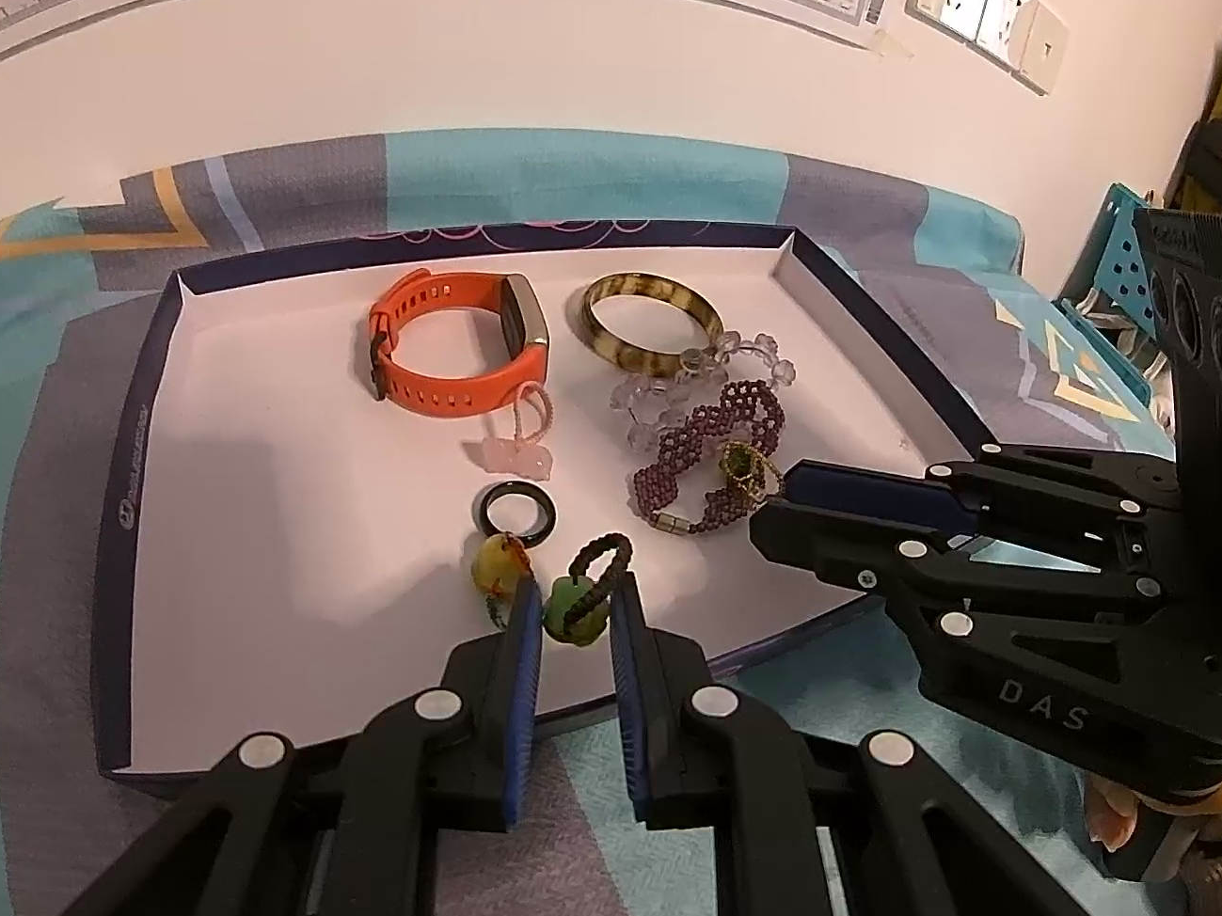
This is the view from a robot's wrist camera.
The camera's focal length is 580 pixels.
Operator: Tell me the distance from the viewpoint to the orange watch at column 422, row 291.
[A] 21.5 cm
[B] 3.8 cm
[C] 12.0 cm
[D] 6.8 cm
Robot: A
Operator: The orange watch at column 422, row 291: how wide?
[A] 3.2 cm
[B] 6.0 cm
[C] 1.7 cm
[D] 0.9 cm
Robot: B
